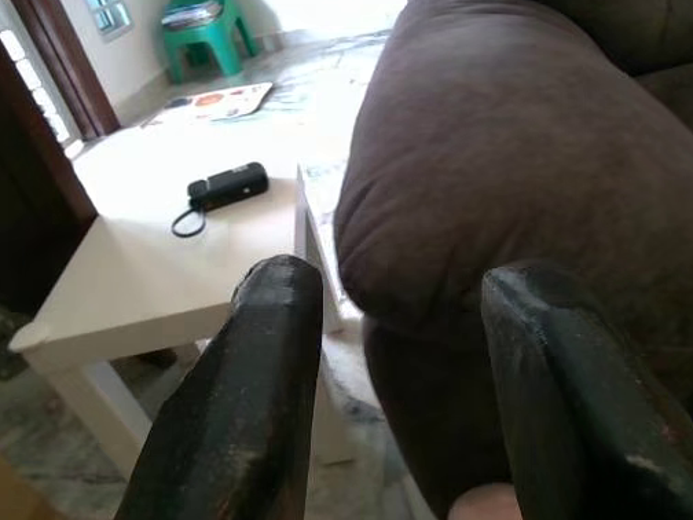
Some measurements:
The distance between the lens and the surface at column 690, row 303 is 27.3 cm.
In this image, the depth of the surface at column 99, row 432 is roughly 78.3 cm.
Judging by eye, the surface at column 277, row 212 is 79.0 cm from the camera.
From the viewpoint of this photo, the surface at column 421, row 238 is 28.2 cm away.
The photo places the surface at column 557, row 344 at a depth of 6.8 cm.
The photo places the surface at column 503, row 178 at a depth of 28.2 cm.
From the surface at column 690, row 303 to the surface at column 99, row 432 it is 75.5 cm.
